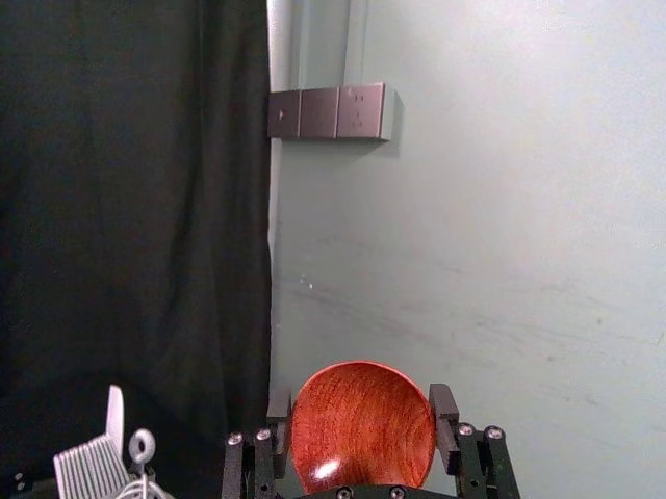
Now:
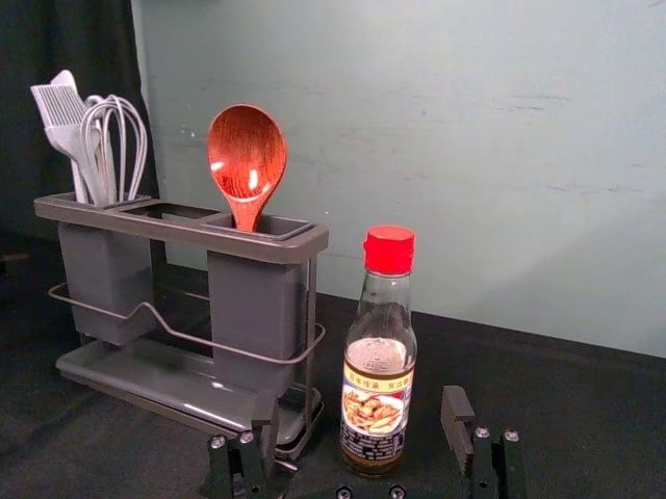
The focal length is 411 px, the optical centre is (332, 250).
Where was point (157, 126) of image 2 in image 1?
[278, 270]
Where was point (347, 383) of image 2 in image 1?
out of view
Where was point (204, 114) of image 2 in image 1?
[325, 268]
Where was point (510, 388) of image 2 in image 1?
out of view
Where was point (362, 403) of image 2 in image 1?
out of view
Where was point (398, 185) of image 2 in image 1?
[552, 403]
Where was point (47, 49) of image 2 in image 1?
[187, 203]
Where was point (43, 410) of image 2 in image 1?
out of view
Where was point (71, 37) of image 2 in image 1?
[210, 191]
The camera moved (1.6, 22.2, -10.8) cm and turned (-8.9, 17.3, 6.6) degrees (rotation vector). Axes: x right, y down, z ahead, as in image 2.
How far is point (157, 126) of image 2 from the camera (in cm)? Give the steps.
Same point in image 1: (278, 270)
Lens distortion: small
With the camera's turn undone = (278, 270) rotated by (8.9, -17.3, -6.6) degrees = (141, 219)
Parallax in y = 219 - 126 = 93 px
Pixels from centre = 219 - 250 = -31 px
Depth = (focal length * move down - pixels from centre * move ahead) / parallax = (411 * 22.2 - (-31) * (-10.8)) / 93 = (9124.2 - 334.8) / 93 = 8789.4 / 93 = 94.5 cm
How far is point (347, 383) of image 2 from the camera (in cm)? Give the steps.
Same point in image 1: out of view, so can't triangulate
Depth by eye ~ 26.5 cm
